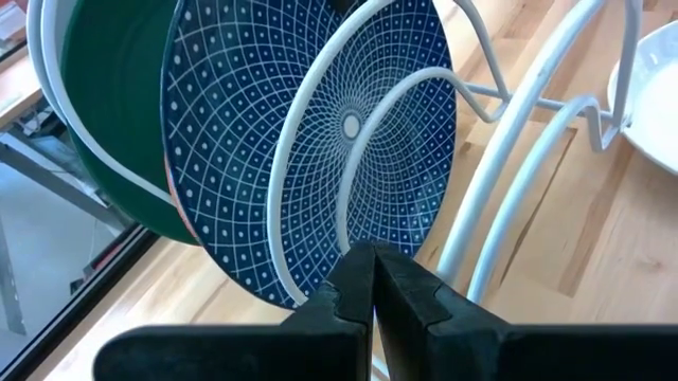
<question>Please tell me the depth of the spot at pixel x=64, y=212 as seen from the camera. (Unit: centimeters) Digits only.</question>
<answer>222.3</answer>
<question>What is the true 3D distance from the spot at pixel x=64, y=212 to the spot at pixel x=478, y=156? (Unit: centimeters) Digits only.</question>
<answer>272.6</answer>
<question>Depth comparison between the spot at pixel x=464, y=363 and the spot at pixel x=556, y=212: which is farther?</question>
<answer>spot at pixel x=556, y=212</answer>
